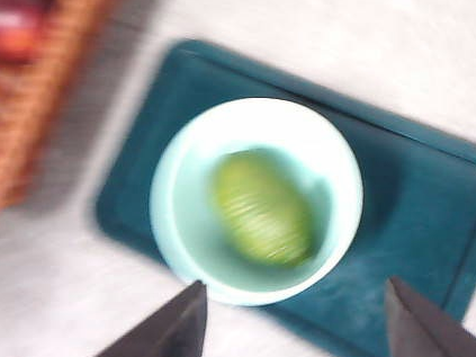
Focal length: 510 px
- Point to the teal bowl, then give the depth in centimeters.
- (179, 231), 30.9 cm
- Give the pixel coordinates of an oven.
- oven not found
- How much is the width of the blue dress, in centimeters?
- not in view
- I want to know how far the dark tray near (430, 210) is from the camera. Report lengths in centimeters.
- 32.9 cm
